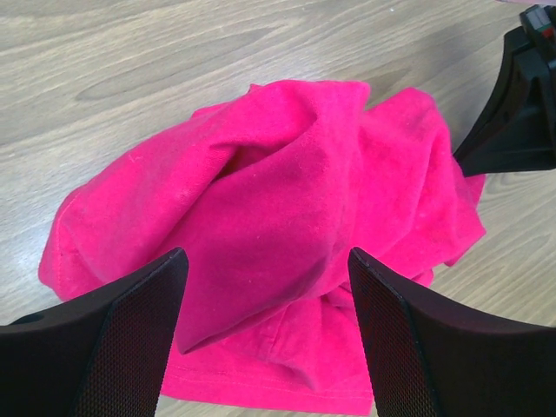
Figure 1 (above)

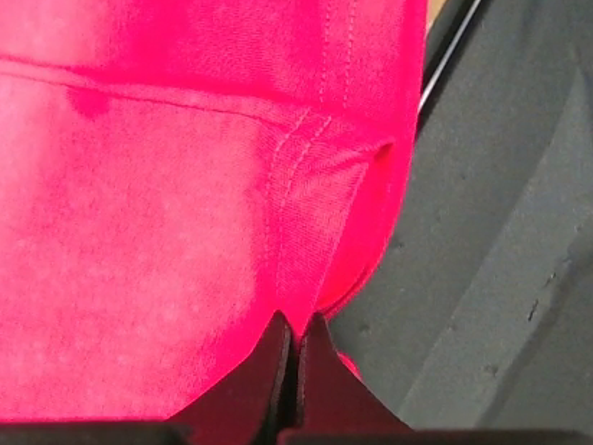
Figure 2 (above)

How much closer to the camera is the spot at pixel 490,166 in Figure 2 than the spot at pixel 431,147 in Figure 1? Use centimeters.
4.3 cm

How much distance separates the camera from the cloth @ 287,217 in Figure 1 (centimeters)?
~15.3 cm

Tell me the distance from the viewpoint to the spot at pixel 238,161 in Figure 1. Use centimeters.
~16.0 cm

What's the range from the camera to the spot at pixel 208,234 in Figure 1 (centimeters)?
~16.2 cm

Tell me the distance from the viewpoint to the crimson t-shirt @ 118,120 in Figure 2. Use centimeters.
~16.0 cm

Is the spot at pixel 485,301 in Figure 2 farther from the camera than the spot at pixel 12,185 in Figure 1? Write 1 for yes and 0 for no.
0

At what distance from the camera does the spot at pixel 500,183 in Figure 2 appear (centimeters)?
~17.2 cm

